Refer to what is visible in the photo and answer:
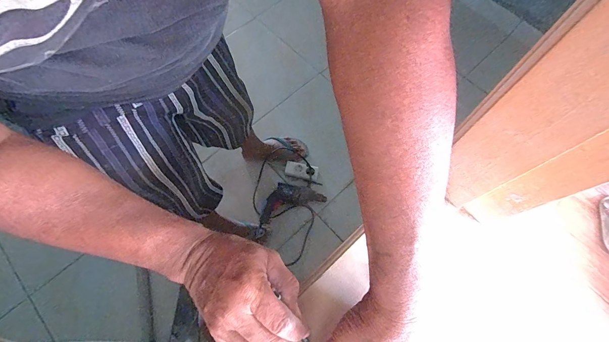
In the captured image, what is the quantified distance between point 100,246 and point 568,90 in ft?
1.328

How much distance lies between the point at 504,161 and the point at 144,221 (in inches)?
13.74

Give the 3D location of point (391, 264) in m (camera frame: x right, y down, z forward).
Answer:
(0.065, 0.070, 0.227)

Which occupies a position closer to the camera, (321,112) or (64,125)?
(64,125)

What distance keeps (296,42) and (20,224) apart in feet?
4.970

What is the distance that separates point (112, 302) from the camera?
1.119 metres

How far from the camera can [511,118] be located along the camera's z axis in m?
0.237

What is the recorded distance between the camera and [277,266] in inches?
12.36

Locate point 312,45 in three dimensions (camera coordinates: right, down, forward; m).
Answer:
(0.041, -0.654, 1.569)

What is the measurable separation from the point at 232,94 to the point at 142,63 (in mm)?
468

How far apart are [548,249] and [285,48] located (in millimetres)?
1571

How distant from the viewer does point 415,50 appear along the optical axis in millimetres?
183

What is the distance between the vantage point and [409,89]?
19.3cm

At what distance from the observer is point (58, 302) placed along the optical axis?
112.5 centimetres

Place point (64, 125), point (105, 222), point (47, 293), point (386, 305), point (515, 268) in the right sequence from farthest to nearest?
point (515, 268)
point (47, 293)
point (64, 125)
point (105, 222)
point (386, 305)

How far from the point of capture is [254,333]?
0.888 ft

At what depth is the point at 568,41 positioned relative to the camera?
6.99 inches

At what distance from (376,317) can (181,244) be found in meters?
0.198

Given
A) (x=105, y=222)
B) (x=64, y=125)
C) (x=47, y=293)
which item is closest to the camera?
(x=105, y=222)

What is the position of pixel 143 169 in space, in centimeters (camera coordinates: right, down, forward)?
(-30.0, -0.3, 56.4)

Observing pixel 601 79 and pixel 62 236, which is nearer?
pixel 601 79

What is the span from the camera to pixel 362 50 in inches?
7.84
